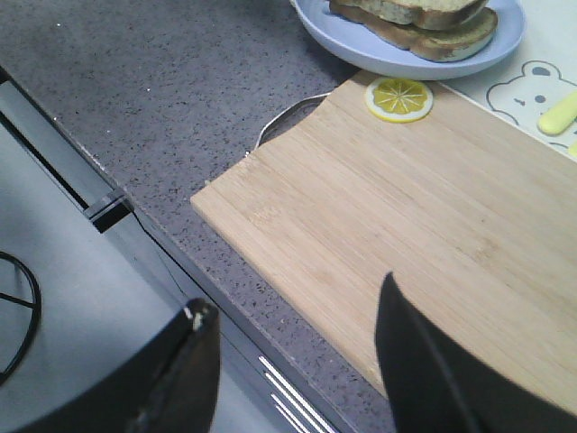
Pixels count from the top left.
How far are the tips of the gripper jaws from the bread at (455, 44) (inches)? Just the number.
=> 14.5
For the fingers to point straight at the blue plate at (365, 54), how much horizontal and vertical travel is needed (inches)?
=> right: 2.5, then up: 2.3
How much more must the gripper move forward for its fingers to be level with the blue plate at (365, 54) (inches)? Just the number.
=> 11.9
